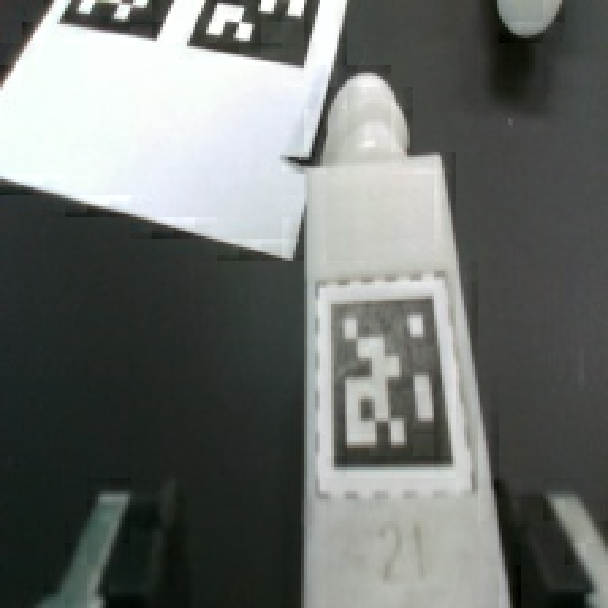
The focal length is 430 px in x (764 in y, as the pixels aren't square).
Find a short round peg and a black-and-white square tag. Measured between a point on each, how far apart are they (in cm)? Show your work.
Short round peg: at (362, 115), depth ≈ 10.9 cm
Black-and-white square tag: at (381, 373), depth ≈ 7.7 cm
Offset in the image plane ≈ 3.4 cm
Depth offset = 10.9 - 7.7 = 3.2 cm
Distance = √(offset in the image plane² + depth offset²) = √(3.4² + 3.2²) = 4.7 cm
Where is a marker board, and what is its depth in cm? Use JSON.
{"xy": [164, 123], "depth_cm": 15.6}
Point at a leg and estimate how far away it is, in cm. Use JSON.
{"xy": [381, 272], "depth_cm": 8.5}
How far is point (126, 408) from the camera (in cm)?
11.6
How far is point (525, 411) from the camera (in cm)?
10.5
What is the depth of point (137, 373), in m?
0.119
